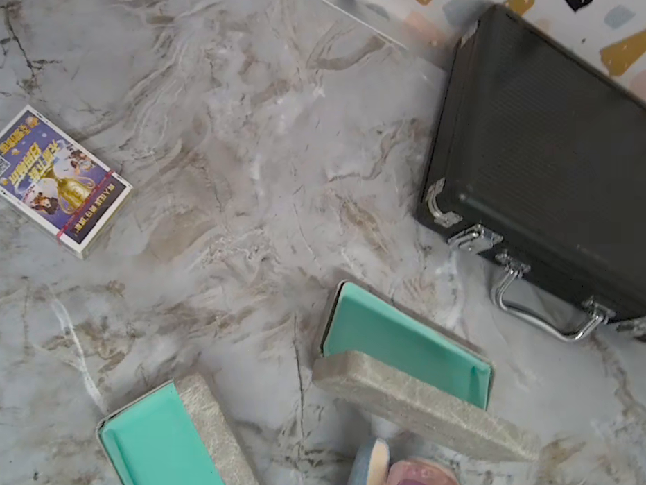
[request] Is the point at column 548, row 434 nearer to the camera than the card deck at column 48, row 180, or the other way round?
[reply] card deck at column 48, row 180
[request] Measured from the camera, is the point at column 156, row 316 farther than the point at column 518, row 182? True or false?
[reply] False.
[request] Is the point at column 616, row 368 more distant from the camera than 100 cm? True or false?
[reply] False.
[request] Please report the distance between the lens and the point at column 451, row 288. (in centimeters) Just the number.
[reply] 44.6
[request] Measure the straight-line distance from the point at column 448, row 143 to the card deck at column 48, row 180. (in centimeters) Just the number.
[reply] 32.3
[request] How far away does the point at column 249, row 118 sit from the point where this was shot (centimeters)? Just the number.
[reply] 41.0
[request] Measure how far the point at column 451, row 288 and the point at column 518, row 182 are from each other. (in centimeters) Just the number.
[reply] 10.1
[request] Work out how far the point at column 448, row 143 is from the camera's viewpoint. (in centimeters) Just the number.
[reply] 43.5
